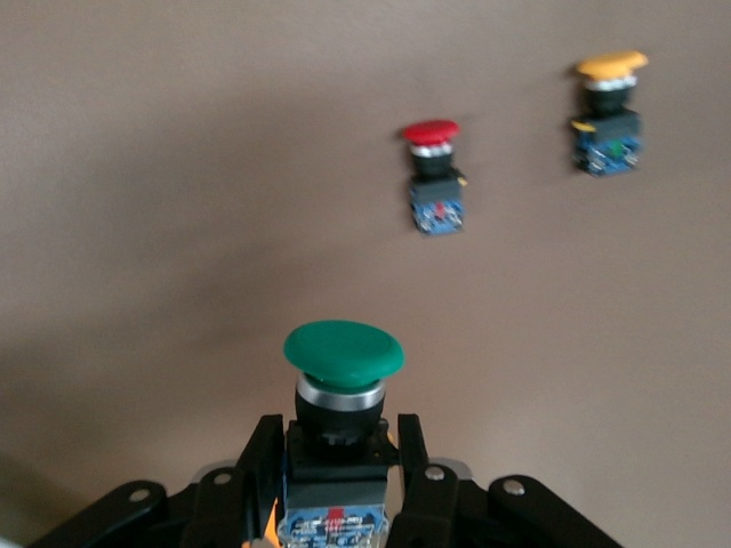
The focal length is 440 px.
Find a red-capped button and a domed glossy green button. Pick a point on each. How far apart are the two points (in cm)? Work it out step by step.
Red-capped button: at (435, 131), depth ≈ 29.2 cm
Domed glossy green button: at (346, 354), depth ≈ 13.2 cm
Gap in the image plane ≈ 12.9 cm
Depth gap = 29.2 − 13.2 = 16.0 cm
Distance = √(gap in the image plane² + depth gap²) = √(12.9² + 16.0²) = 20.6 cm
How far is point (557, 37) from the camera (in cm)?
29.7
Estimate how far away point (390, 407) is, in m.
0.429
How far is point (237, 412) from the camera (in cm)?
41.8
